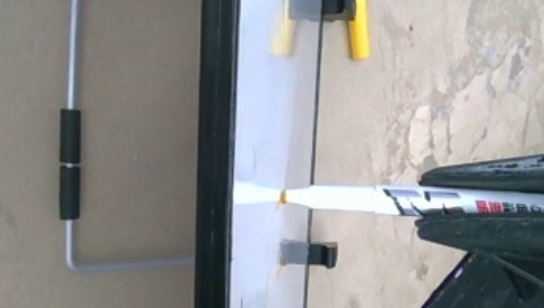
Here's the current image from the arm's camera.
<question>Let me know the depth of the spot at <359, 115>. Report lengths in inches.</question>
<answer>17.8</answer>
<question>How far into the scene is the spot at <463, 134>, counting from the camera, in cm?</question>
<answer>51.9</answer>
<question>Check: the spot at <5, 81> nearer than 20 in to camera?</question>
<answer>yes</answer>
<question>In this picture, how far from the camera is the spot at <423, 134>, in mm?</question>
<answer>491</answer>
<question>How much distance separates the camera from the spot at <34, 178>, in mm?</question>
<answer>323</answer>
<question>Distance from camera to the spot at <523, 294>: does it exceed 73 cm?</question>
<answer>no</answer>
